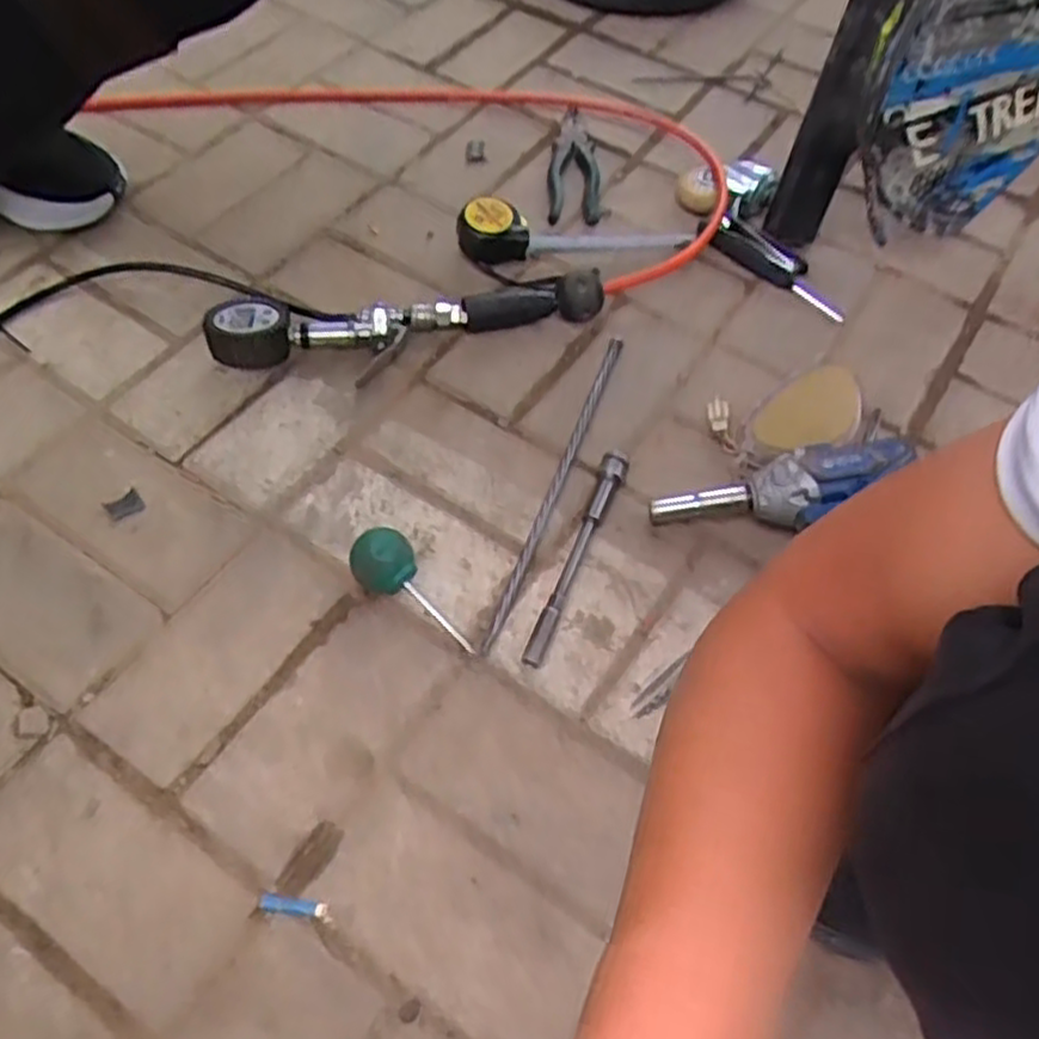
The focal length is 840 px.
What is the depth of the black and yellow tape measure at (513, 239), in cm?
83.0
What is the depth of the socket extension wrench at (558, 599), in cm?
65.8
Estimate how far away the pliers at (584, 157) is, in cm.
91.8
